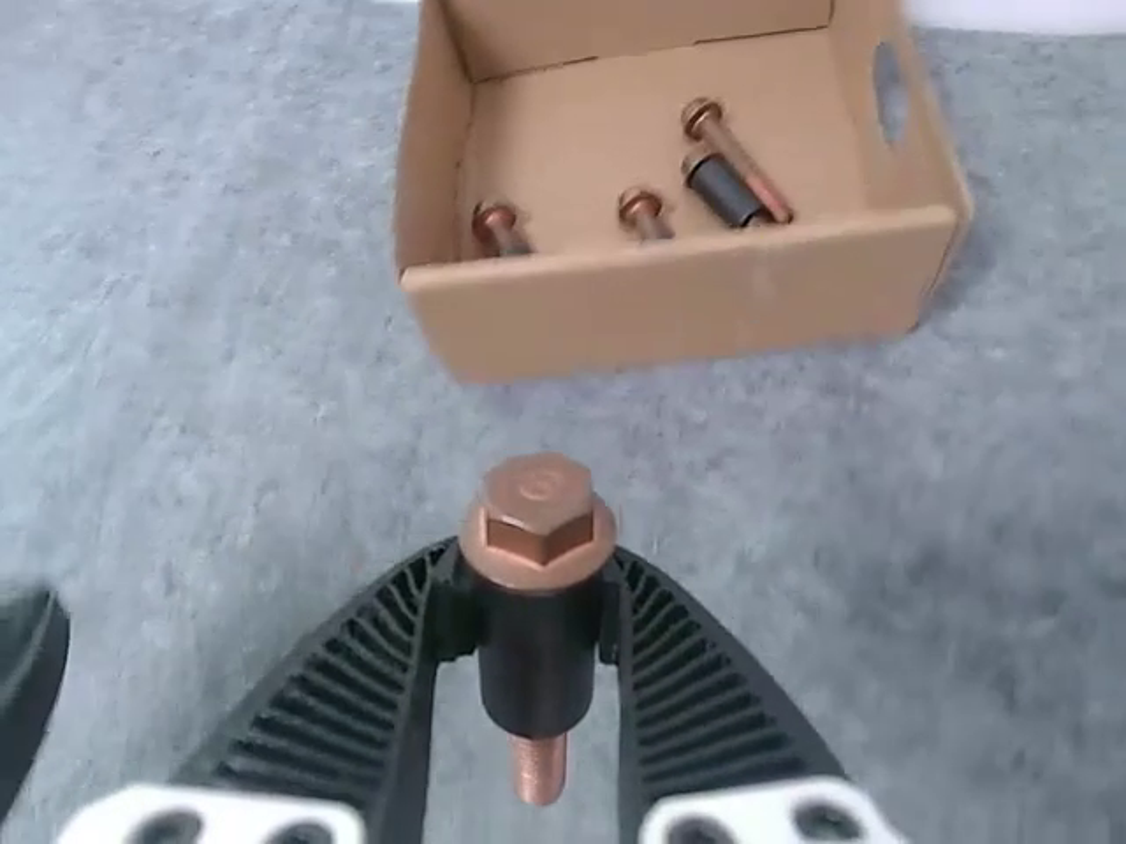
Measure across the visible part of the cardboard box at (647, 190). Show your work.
Real size ≈ 20.3 cm
Edge pixels: (398, 190), (966, 190)
Size in the image = 966 - 398 = 568 px
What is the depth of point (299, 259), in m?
0.377
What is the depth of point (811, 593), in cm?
27.4
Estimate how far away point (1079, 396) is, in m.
0.291
